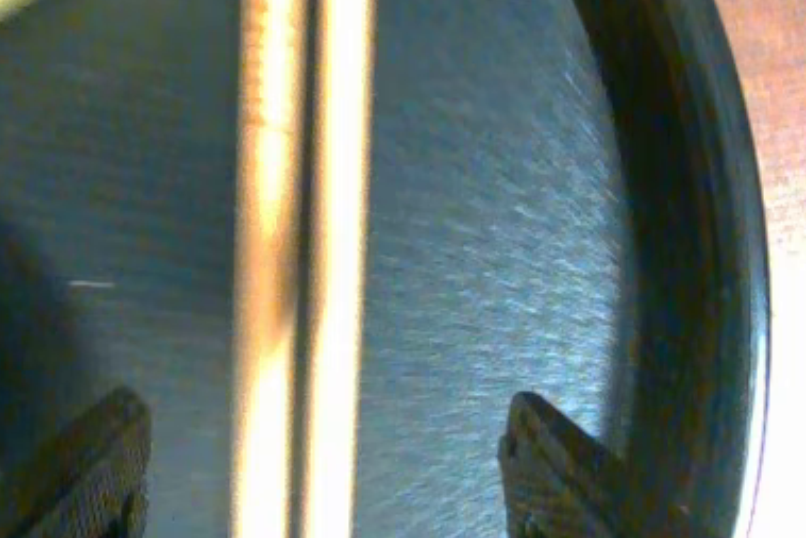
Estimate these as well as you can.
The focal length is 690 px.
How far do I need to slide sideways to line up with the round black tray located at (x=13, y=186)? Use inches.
left 2.6

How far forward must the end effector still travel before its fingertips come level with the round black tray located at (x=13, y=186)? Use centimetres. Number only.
6.3

